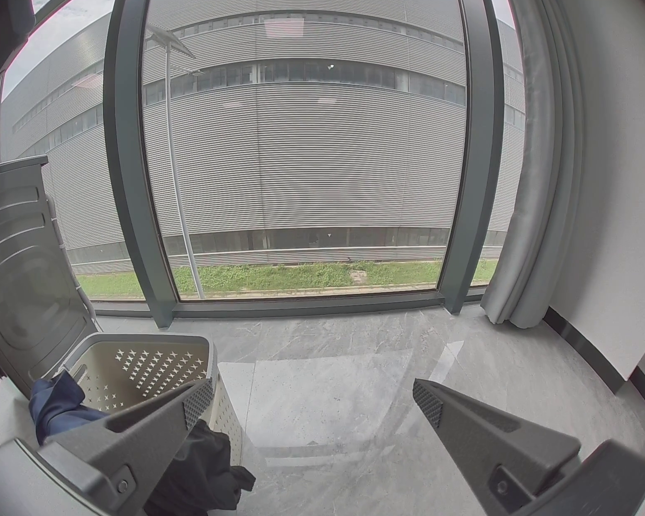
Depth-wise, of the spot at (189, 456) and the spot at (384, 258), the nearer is the spot at (189, 456).
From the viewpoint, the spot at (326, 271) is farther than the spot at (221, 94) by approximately 0.366 m.
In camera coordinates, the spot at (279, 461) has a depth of 0.420 m.
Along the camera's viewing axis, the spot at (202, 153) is 0.751 m out.
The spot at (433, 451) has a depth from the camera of 0.435 m.
